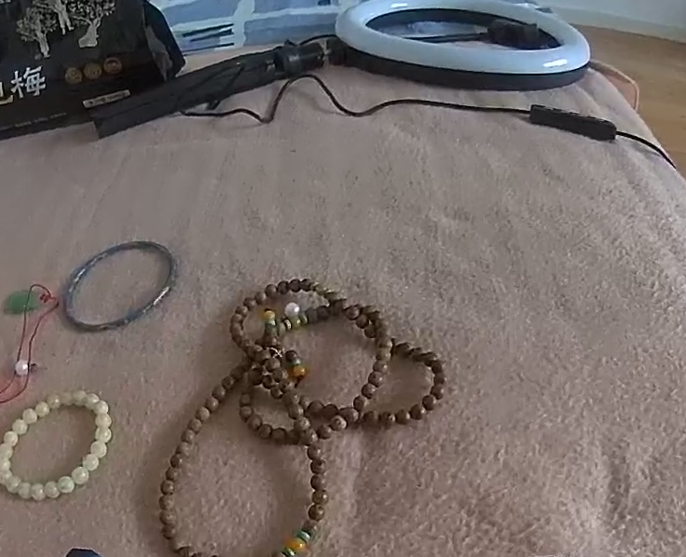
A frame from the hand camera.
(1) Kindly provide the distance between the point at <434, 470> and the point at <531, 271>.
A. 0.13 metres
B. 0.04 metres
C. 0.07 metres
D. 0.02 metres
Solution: A
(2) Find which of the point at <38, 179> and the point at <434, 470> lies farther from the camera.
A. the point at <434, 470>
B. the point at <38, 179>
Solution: B
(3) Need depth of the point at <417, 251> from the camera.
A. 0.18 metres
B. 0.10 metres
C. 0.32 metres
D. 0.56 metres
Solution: C
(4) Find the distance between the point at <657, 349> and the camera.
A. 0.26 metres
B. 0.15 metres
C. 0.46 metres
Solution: A
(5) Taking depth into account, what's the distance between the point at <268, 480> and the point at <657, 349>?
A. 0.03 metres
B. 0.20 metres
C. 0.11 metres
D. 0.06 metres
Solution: B
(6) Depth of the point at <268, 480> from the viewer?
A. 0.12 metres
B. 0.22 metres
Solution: B
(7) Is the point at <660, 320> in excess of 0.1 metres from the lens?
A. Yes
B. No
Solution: A
